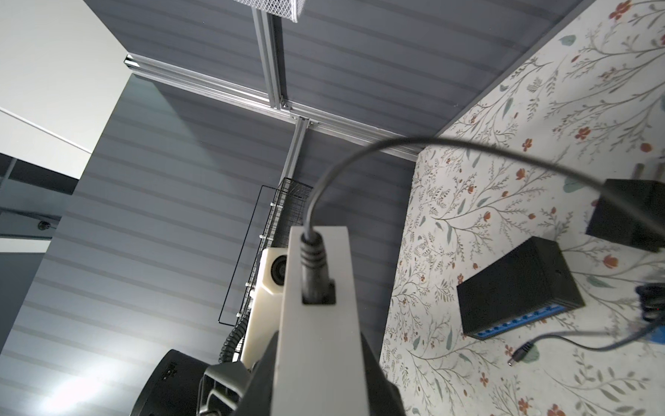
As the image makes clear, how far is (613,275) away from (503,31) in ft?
1.25

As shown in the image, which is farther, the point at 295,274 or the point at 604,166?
the point at 604,166

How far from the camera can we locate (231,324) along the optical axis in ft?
2.19

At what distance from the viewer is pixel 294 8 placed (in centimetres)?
32.0

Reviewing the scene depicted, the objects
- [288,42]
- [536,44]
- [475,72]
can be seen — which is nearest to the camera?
[536,44]

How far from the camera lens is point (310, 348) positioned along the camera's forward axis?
7.4cm

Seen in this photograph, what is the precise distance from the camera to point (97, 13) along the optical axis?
0.60 meters

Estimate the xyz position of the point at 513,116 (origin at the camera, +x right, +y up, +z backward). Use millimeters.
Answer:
(281, 133, -401)

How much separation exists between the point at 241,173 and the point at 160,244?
0.29 metres

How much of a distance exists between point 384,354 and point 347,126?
607 mm

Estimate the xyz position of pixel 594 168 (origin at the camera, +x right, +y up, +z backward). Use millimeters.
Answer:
(264, 37, -266)

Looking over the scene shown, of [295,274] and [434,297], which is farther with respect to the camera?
[434,297]

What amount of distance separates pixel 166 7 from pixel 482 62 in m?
0.67

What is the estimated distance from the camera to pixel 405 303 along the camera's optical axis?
606 millimetres

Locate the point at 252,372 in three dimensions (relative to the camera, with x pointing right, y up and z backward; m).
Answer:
(-0.053, -0.101, -0.165)

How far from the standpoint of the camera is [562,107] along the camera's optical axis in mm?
320

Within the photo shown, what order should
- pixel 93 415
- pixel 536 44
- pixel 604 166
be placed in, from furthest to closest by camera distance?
pixel 93 415 > pixel 536 44 > pixel 604 166

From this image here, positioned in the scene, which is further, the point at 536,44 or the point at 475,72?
the point at 475,72

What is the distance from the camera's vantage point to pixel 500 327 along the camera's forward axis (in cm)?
31.5

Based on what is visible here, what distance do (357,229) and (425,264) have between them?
0.24 metres

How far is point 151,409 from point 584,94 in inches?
20.18

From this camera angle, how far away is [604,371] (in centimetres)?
22.1

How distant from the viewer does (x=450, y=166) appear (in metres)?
0.56
